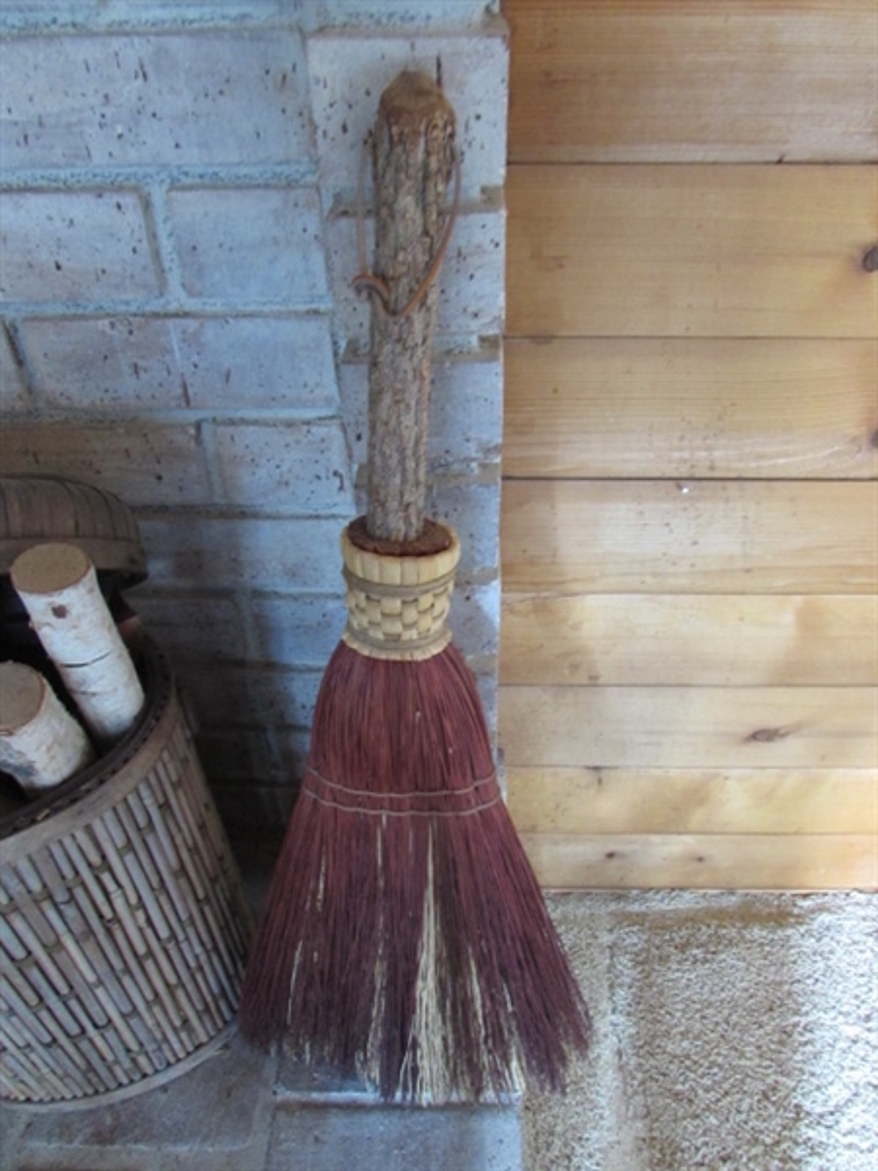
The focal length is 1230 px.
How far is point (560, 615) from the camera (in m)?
1.06
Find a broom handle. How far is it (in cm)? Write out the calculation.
Position in the image: (406, 295)
Endpoints: (391, 541), (418, 73)
Apparent span = √((418 − 391)² + (541 − 73)²) = 469 px
Real span ≈ 27.0 cm
Distance = focal length × real span ÷ apparent span = 1230 × 27.0 ÷ 469 = 70.8 cm
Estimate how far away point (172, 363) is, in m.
0.88
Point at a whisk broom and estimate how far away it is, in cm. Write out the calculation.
Position in the image: (404, 752)
Endpoints: (397, 80), (412, 1095)
Apparent span = √((412 − 397)² + (1095 − 80)²) = 1015 px
Real span ≈ 72.1 cm
Distance = focal length × real span ÷ apparent span = 1230 × 72.1 ÷ 1015 = 87.4 cm
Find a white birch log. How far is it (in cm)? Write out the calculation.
Position in the image: (79, 635)
Endpoints: (38, 545), (123, 732)
Apparent span = √((123 − 38)² + (732 − 545)²) = 205 px
Real span ≈ 12.9 cm
Distance = focal length × real span ÷ apparent span = 1230 × 12.9 ÷ 205 = 77.4 cm
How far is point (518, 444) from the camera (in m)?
0.96
